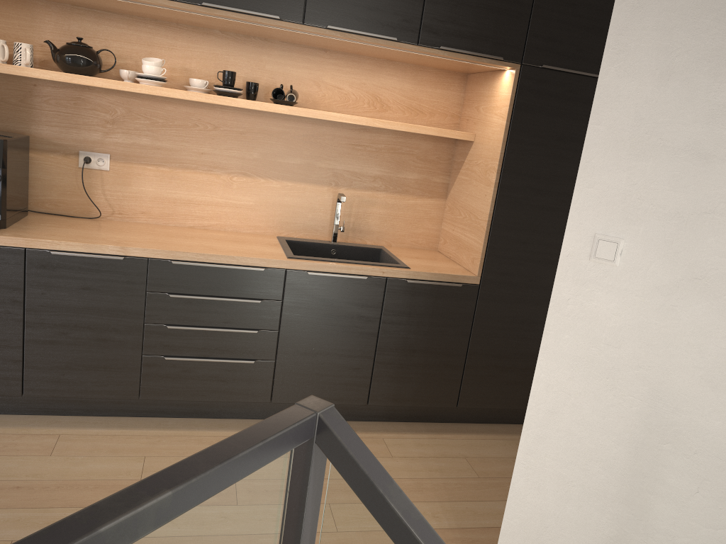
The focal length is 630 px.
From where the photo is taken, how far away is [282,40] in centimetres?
320

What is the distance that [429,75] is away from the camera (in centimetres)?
349

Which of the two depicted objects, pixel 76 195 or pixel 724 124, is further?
pixel 76 195

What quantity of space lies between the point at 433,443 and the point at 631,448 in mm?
1503

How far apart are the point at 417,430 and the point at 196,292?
4.45 feet

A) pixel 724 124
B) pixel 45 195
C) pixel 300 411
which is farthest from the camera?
pixel 45 195

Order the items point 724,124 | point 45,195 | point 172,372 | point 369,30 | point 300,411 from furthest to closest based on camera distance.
point 45,195
point 172,372
point 369,30
point 724,124
point 300,411

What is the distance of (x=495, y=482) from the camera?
2918 millimetres

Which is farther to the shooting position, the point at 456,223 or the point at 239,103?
the point at 456,223

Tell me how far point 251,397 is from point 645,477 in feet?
6.17

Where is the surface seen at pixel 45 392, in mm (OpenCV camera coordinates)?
(-1442, 546, 2858)

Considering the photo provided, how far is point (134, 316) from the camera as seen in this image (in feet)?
9.40

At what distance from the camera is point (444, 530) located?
98.5 inches

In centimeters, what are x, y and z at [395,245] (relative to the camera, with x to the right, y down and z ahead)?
(19, -16, 370)

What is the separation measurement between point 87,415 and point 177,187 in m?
1.23

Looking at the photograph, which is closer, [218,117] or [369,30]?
[369,30]

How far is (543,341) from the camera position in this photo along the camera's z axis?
6.21 feet

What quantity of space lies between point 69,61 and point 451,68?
74.4 inches

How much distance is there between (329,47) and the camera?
3.21 metres

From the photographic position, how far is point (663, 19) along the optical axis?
5.33 ft

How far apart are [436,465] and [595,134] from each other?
6.00 ft

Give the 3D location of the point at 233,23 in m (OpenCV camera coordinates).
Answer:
(-0.59, -1.12, 2.84)

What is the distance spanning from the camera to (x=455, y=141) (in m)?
3.62
